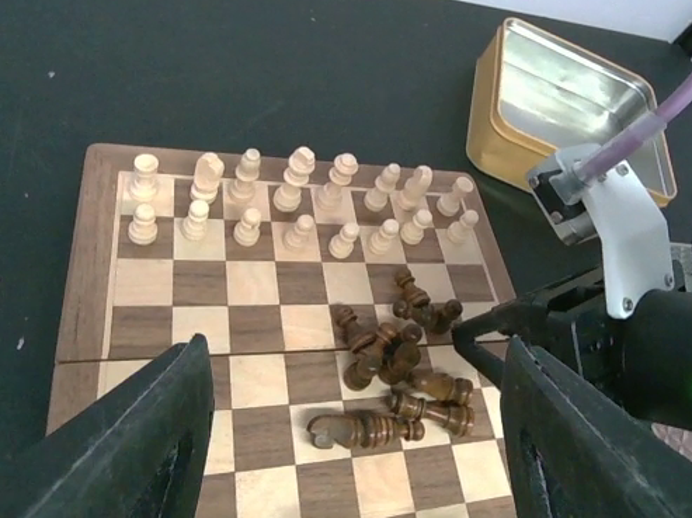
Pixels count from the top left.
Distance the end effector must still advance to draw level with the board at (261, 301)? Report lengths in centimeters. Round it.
Approximately 19 cm.
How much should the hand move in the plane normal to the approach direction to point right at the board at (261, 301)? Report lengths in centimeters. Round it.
6 cm left; 13 cm down.
